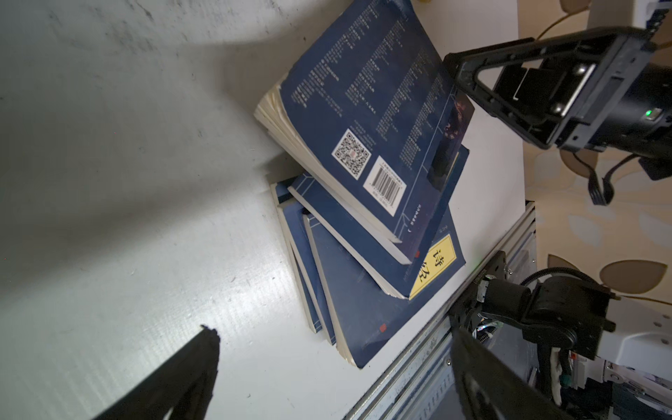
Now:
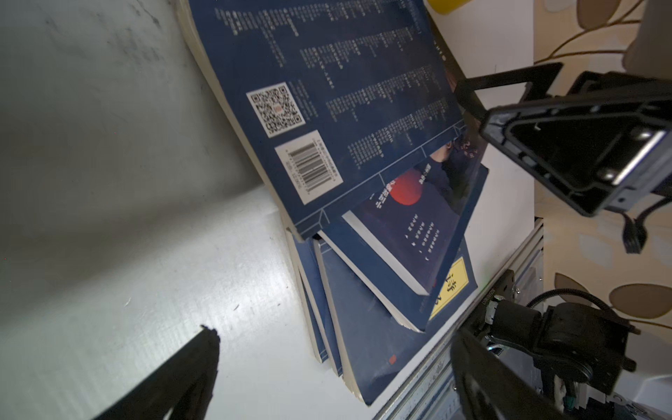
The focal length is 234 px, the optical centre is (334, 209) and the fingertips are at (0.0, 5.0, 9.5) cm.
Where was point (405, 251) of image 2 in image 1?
[388, 224]
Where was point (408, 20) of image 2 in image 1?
[396, 11]
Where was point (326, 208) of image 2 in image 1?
[314, 184]
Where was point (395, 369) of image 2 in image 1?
[385, 337]
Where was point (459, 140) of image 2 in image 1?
[442, 123]
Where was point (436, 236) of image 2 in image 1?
[418, 210]
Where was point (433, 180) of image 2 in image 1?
[416, 159]
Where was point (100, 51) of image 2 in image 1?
[99, 43]
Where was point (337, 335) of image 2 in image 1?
[329, 306]
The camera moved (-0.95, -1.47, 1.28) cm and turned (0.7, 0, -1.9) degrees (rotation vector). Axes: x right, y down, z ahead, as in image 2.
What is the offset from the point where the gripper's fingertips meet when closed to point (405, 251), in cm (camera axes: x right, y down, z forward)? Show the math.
Match in image 1: (388, 224)
Lens distortion: small
Corrected for the turn = (388, 224) rotated by (-0.7, 0, 1.9) degrees = (387, 229)
Disparity in y = 229 - 251 = -22 px
Pixels from centre = 229 - 209 = 20 px
Depth = (focal length · move down - pixels from centre · move ahead) / disparity = (234 · (-1.47) - 20 · 1.28) / (-22) = (-343.98 - 25.6) / (-22) = -369.58 / (-22) = 16.8 cm
Right of the camera = (x - centre x) · depth / focal length = (405 - 334) · 16.8 / 234 = 5.1 cm
Down from the camera = (y - centre y) · depth / focal length = (251 - 209) · 16.8 / 234 = 3.0 cm
From the fingertips = (right, down, depth) - fingertips = (5.1, 3.0, 16.8) - (0.0, 5.0, 9.5) = (5.1, -2.0, 7.3) cm
Is that point where the fingertips would close? no
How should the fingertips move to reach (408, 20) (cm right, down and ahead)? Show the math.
Match in image 1: (396, 11)
Lens distortion: small
Corrected for the turn = (396, 11) rotated by (-0.7, 0, 1.9) degrees = (402, 18)
Disparity in x = 402 - 408 = -6 px, too small to triangulate
Estimated depth ≈ 19.1 cm
Right of the camera ≈ 6.1 cm
Down from the camera ≈ -14.4 cm
From the fingertips = (right, down, depth) - fingertips = (6.1, -14.4, 19.1) - (0.0, 5.0, 9.5) = (6.1, -19.4, 9.6) cm
Is that point where the fingertips would close? no
